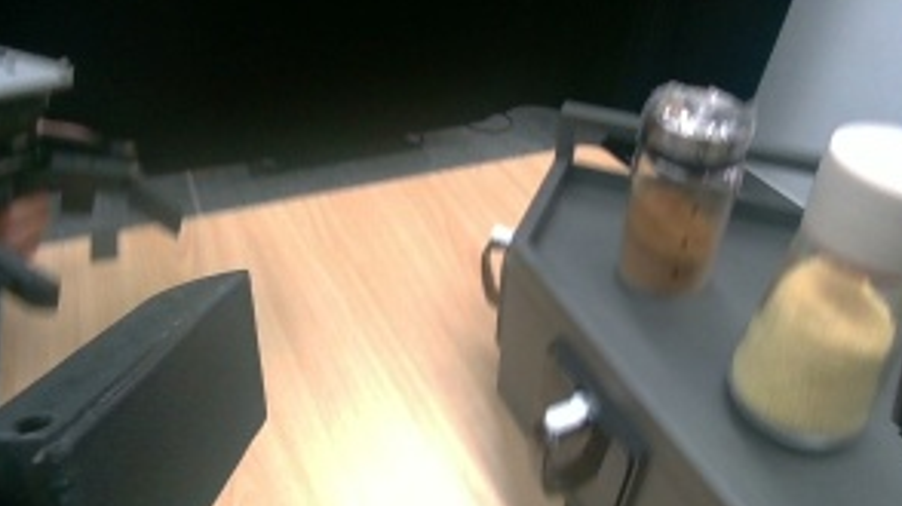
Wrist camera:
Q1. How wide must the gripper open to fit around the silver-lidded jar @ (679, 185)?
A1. 6.5 centimeters

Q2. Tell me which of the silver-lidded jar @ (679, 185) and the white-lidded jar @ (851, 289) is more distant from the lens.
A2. the silver-lidded jar

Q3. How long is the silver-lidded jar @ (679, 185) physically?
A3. 13.5 centimeters

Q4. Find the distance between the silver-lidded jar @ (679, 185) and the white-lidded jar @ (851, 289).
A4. 12.4 centimeters

